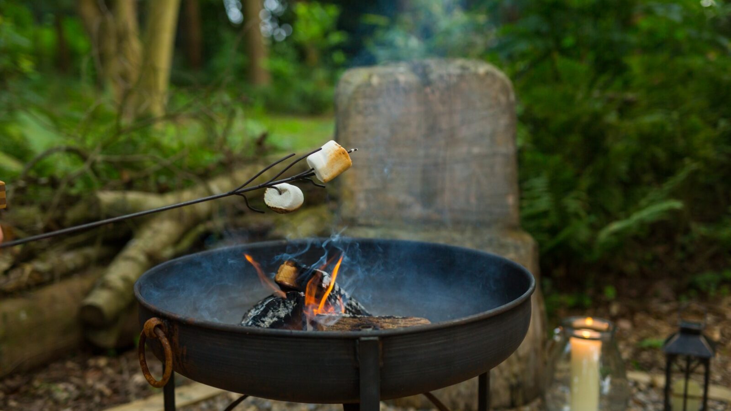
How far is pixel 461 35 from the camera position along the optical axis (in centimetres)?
588

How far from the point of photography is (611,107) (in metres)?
3.21

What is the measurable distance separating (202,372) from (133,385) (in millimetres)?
1580

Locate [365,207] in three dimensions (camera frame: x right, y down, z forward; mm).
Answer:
(1, 8, 2797)

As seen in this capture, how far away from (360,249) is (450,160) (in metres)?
1.04

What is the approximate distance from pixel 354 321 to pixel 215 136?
2464 millimetres

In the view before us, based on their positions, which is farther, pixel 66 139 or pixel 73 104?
pixel 73 104

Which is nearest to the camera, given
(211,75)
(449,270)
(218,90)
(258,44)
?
(449,270)

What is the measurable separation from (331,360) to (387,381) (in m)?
0.13

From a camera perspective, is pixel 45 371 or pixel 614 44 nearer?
pixel 45 371

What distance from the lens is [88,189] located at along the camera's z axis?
3.15 meters

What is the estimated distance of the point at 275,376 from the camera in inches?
44.7

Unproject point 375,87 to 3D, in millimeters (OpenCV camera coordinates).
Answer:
(49, -582, 2795)

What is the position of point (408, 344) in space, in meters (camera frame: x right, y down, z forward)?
(0.09, 0.28, 1.14)

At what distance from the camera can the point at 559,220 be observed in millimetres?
3154

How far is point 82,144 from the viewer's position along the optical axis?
3246 mm

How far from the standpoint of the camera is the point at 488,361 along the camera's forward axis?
1.27 meters

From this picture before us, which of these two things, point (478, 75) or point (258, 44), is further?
point (258, 44)

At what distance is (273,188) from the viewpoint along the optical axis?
1.28 m

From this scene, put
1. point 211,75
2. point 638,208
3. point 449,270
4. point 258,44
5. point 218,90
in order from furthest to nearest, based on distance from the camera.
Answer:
point 211,75 → point 258,44 → point 218,90 → point 638,208 → point 449,270

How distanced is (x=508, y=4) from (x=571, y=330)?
8.15 feet

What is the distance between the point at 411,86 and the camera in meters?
2.79

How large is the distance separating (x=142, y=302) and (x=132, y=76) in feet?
17.3
